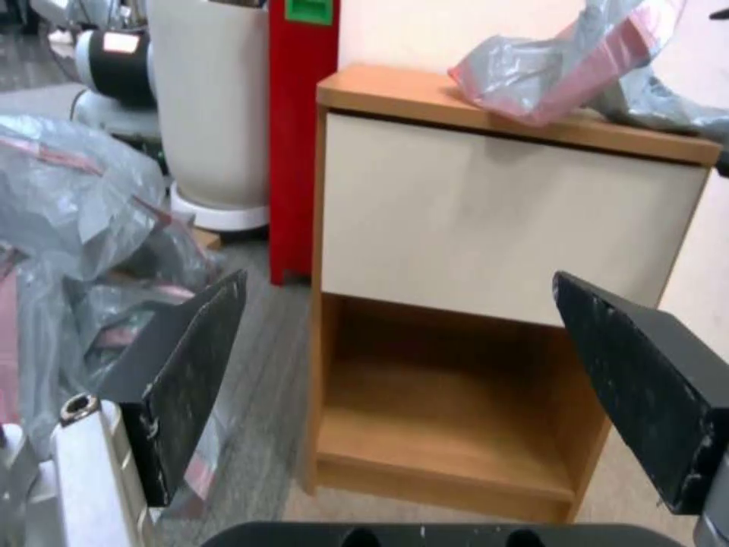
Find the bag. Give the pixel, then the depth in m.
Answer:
(563, 67), 0.320 m

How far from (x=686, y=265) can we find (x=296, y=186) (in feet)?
2.692

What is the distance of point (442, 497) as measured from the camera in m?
0.565

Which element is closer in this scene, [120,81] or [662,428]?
[662,428]

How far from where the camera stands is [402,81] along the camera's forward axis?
0.455 metres

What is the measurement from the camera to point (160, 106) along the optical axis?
1024mm

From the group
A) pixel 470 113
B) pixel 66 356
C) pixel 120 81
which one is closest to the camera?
pixel 470 113

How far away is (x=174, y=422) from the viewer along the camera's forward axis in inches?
3.29

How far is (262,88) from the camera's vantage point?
974 mm

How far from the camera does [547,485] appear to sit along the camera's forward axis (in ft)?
1.767

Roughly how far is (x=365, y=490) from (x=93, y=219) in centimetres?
52.3

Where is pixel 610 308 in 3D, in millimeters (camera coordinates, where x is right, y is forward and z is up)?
(63, 95, -7)

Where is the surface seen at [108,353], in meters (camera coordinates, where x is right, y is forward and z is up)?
(-0.385, 0.562, -0.095)

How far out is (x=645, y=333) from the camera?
0.084 m

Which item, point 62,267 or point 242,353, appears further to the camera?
point 242,353

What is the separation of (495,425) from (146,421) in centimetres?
61.8

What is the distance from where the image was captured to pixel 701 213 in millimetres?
676

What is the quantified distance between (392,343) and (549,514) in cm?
32.9
